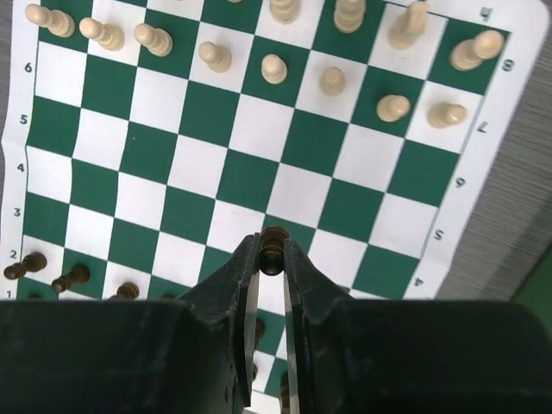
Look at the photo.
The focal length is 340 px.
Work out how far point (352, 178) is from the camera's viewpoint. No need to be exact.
I'd say 23 centimeters.
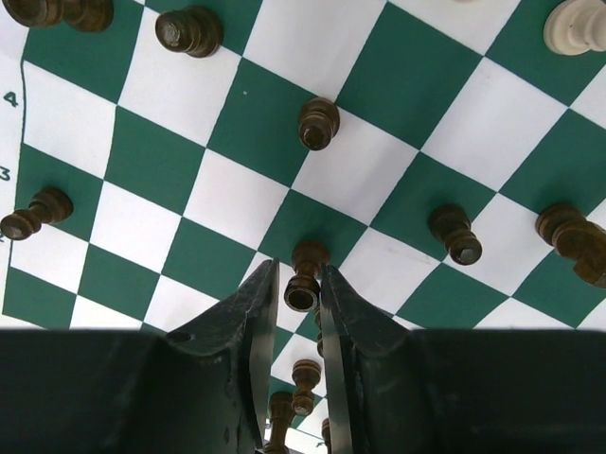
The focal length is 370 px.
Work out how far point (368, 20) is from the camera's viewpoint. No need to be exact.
I'd say 12 centimeters.
